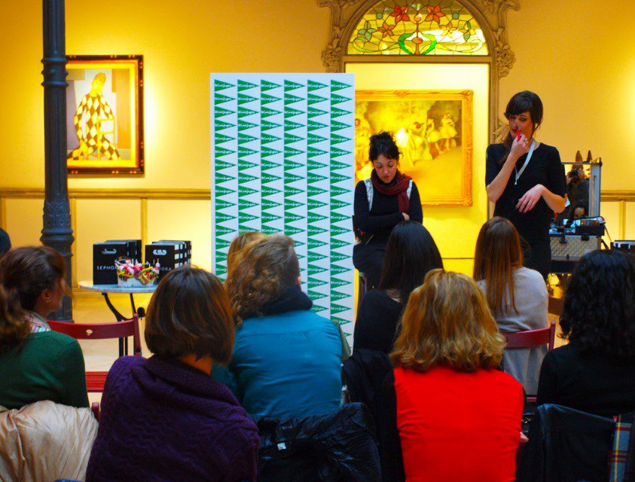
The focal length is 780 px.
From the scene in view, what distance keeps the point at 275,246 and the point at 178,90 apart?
22.6ft

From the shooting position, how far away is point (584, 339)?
2.27 metres

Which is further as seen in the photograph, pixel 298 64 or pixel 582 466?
pixel 298 64

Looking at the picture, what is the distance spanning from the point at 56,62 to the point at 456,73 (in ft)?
16.9

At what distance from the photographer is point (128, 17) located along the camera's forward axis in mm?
9109

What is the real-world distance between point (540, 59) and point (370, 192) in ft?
16.5

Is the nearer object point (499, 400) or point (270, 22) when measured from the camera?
point (499, 400)

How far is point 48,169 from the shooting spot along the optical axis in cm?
583

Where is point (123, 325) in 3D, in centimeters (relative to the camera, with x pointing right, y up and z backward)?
(-82, -36, -329)

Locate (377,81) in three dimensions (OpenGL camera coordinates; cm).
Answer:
(72, 193, -940)

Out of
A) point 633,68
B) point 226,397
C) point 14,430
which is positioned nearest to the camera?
point 226,397

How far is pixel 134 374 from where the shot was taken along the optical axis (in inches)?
73.7

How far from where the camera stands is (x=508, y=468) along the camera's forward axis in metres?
2.07

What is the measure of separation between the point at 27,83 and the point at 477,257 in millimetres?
7620

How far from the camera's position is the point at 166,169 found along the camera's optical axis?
9.24m

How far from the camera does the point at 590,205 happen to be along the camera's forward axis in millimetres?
7555

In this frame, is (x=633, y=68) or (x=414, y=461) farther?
(x=633, y=68)

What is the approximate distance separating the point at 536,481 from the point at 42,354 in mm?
1474

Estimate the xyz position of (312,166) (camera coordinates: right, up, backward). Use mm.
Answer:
(-27, 438, -4582)

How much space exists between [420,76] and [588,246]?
360 cm

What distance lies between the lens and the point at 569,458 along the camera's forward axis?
2086mm

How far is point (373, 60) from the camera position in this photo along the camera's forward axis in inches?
359

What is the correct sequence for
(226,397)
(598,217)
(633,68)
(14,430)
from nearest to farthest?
(226,397), (14,430), (598,217), (633,68)
